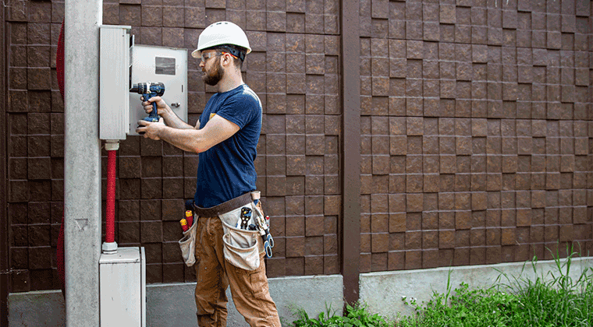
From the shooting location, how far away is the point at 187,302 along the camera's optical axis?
11.1 feet

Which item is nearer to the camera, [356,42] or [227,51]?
[227,51]

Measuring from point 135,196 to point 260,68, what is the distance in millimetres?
1306

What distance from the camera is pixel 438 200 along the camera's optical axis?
3.85 m

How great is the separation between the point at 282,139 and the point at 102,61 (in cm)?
158

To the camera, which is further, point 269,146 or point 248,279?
point 269,146

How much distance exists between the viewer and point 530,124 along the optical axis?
4.05m

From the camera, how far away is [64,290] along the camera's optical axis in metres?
2.54

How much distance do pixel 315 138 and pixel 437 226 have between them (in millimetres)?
1266

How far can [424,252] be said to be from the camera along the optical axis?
151 inches

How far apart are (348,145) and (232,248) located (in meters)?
1.51

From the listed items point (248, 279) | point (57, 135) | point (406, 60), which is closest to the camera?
point (248, 279)

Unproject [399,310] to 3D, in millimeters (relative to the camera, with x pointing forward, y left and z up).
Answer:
(3727, -820, -1175)

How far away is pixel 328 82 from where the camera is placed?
11.9ft

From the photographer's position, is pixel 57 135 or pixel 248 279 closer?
pixel 248 279

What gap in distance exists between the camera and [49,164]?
10.4ft

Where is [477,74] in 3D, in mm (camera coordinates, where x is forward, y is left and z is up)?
(3914, -1515, 750)

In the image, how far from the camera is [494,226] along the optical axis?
3.98 meters

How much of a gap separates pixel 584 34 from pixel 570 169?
1.21 meters

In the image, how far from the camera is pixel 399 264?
378 cm

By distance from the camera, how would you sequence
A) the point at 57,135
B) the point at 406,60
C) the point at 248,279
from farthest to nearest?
the point at 406,60, the point at 57,135, the point at 248,279

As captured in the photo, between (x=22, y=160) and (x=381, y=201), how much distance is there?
8.60 feet

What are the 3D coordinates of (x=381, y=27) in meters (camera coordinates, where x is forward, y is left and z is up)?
(3.71, -0.67, 1.08)
